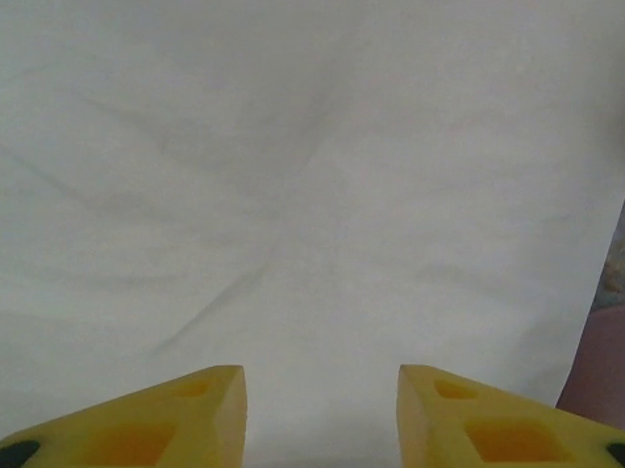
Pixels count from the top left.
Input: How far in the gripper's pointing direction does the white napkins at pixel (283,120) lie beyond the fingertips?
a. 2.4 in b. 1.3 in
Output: a
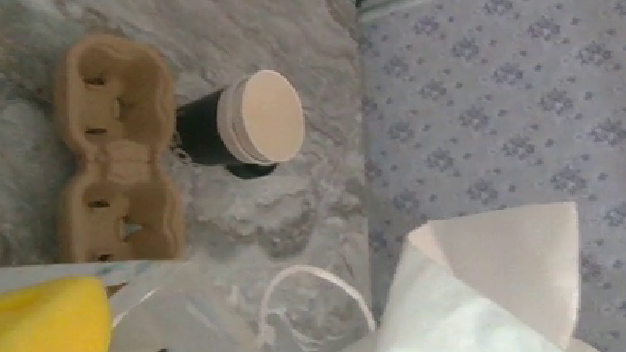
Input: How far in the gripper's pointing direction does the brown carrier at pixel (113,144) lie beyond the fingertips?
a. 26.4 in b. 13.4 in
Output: b
